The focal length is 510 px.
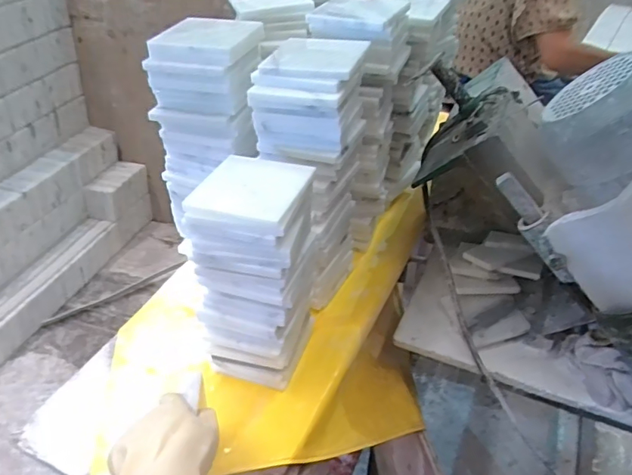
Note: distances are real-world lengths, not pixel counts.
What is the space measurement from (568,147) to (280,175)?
0.324 metres

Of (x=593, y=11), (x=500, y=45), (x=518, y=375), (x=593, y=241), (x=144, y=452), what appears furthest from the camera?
(x=593, y=11)

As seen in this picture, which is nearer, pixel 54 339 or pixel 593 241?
pixel 593 241

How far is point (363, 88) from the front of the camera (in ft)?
2.038

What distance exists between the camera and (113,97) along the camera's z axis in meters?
1.674

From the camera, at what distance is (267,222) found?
1.515 feet

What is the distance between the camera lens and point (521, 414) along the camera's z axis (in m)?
1.333

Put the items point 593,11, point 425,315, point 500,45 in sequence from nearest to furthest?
point 425,315 < point 500,45 < point 593,11

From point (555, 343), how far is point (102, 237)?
1.339 m

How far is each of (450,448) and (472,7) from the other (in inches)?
47.10

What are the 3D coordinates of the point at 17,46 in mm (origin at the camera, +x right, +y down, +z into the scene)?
(-830, -530, 1418)

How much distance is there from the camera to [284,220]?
466 millimetres

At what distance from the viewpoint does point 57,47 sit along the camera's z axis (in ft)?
5.074

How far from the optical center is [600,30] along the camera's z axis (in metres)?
2.073

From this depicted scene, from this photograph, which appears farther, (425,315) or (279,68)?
(425,315)

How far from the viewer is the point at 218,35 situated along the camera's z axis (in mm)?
572

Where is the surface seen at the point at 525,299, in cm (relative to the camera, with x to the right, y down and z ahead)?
(33.7, 10.1, 82.4)

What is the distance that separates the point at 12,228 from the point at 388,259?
1116mm

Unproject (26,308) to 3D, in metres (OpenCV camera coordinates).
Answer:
(-0.781, 0.193, 1.377)

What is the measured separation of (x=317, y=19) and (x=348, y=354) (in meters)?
0.419

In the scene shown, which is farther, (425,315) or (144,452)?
(425,315)

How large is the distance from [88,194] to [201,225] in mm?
1286

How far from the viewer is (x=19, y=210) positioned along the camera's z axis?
141.0 cm
